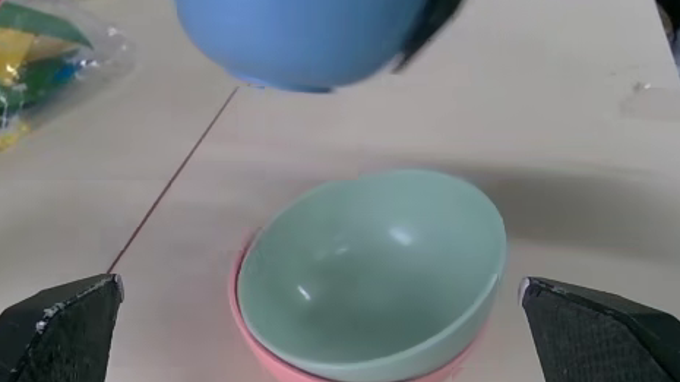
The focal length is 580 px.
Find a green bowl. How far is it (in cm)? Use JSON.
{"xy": [370, 280], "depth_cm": 31.8}
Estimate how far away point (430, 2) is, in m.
0.251
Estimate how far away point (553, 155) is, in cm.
41.9
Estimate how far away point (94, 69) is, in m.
0.494
